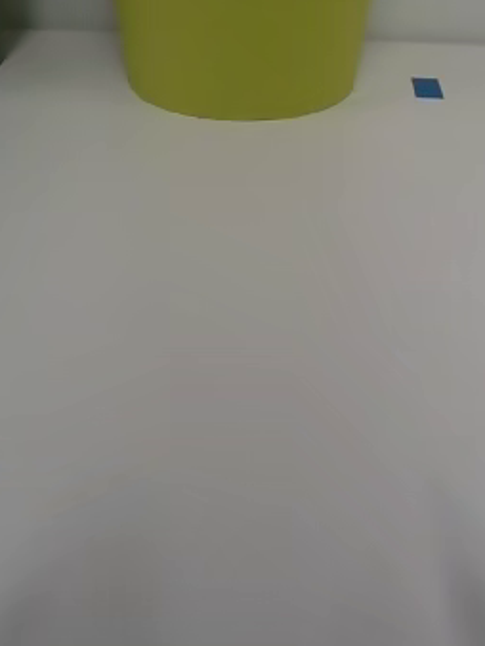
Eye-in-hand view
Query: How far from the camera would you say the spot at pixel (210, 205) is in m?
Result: 0.365 m
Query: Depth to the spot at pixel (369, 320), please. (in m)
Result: 0.296 m
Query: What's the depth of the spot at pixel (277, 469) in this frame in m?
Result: 0.239 m
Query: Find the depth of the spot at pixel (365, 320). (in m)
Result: 0.296 m
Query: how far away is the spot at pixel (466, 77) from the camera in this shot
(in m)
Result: 0.513 m
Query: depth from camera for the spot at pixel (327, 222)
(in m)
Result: 0.355 m
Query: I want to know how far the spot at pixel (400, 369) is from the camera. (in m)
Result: 0.275 m
